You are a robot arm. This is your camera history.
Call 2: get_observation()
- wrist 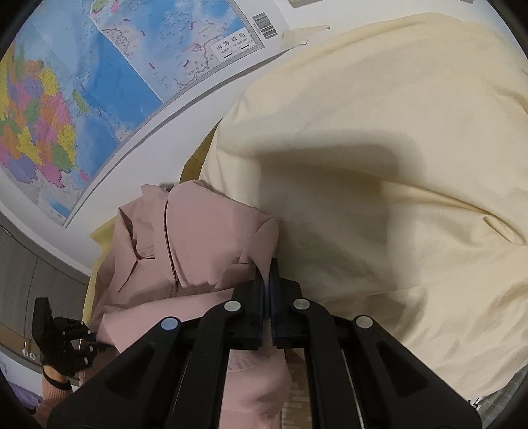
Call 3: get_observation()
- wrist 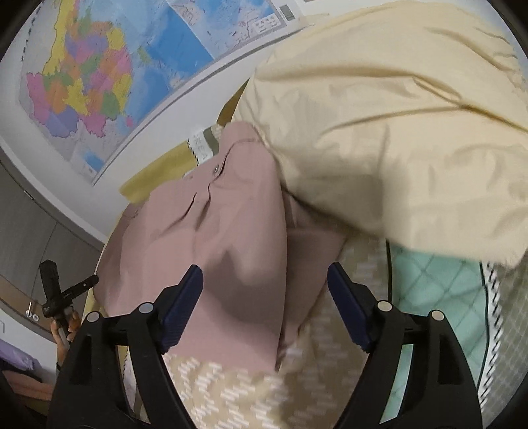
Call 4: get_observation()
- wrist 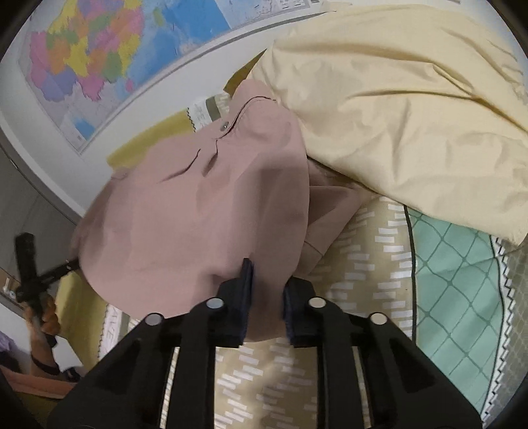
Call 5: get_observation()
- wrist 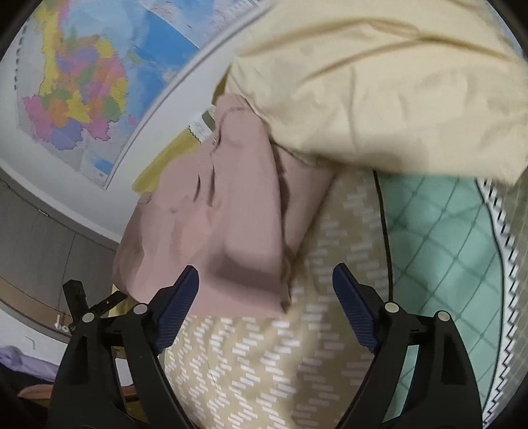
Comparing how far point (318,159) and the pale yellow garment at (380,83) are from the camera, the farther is point (318,159).
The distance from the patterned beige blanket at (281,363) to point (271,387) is 0.024 m.
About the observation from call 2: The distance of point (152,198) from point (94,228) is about 0.480 m.
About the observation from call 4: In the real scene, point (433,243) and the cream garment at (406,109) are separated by 0.113 m, point to point.
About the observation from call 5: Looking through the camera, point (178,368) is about 0.192 m away.
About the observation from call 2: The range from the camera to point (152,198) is 0.265 m.
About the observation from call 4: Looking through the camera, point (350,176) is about 0.167 m away.
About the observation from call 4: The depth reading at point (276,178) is 0.139 m.
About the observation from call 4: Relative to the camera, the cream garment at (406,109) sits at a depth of 0.126 m.
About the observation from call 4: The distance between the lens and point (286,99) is 0.201 m.
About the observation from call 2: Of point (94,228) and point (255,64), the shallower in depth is point (255,64).
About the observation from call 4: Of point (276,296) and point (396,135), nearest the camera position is point (276,296).
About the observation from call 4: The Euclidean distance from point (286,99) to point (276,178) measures 0.122 m.
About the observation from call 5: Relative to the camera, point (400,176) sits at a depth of 0.130 m.
